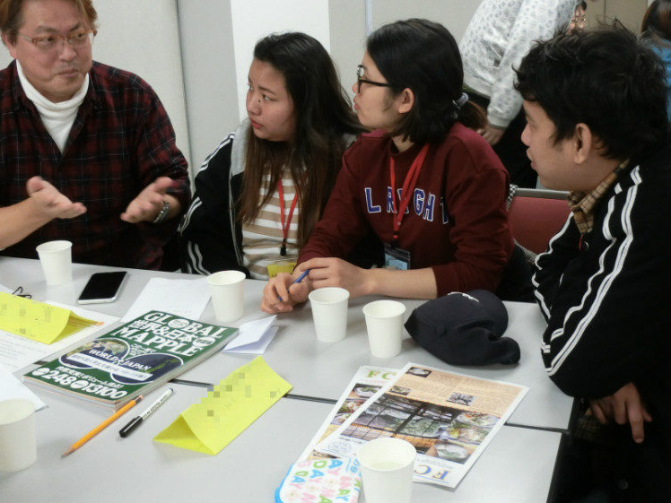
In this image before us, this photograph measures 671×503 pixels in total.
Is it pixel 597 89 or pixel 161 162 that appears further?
pixel 161 162

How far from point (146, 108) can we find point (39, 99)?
11.8 inches

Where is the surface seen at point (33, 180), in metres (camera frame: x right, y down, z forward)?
(-0.70, -0.17, 1.83)

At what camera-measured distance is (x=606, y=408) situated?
51.7 inches

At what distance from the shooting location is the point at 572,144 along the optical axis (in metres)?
1.31

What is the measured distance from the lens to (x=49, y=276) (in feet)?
6.07

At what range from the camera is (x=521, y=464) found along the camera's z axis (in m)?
1.08

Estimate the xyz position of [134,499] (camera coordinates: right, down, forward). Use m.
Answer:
(-0.27, 0.33, 1.06)

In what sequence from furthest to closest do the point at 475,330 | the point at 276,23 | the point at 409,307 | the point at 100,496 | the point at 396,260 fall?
1. the point at 276,23
2. the point at 396,260
3. the point at 409,307
4. the point at 475,330
5. the point at 100,496

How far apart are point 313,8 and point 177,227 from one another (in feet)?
6.55

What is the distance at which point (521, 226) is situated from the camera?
2.11 metres

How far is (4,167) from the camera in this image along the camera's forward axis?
208 centimetres

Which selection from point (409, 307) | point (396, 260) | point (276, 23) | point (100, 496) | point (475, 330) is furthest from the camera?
point (276, 23)

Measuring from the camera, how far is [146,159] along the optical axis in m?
2.26

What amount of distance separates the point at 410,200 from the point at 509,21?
1.40 metres

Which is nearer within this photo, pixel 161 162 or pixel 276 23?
pixel 161 162

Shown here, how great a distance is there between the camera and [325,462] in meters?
1.09

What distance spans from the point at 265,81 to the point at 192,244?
0.54 metres

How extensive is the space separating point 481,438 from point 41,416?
70 centimetres

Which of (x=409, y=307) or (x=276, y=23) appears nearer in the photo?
(x=409, y=307)

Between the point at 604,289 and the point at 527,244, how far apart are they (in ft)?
2.95

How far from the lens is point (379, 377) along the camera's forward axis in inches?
52.6

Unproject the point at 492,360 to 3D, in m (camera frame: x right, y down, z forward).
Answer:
(0.28, 0.19, 1.35)
